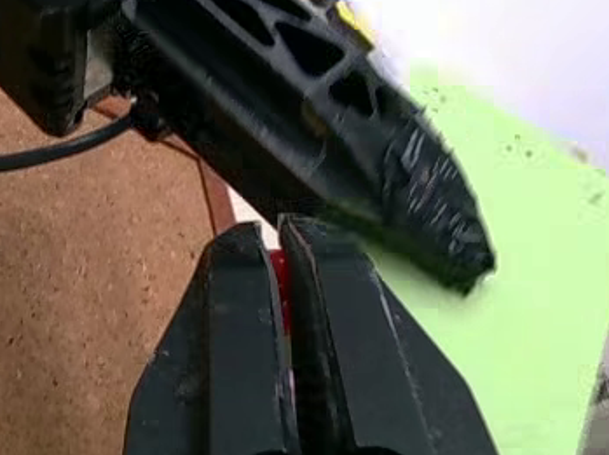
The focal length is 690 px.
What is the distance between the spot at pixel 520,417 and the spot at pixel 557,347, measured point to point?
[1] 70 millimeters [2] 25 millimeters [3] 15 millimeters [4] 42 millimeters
3
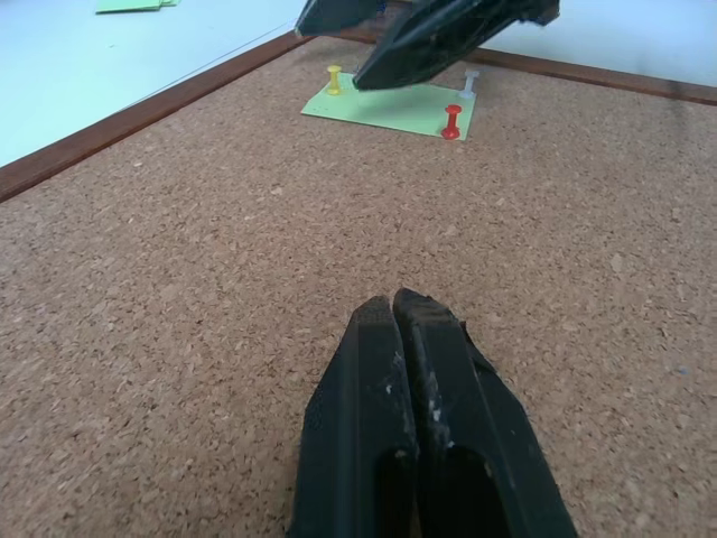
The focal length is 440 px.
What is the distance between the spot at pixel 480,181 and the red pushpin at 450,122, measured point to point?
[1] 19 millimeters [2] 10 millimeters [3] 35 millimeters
3
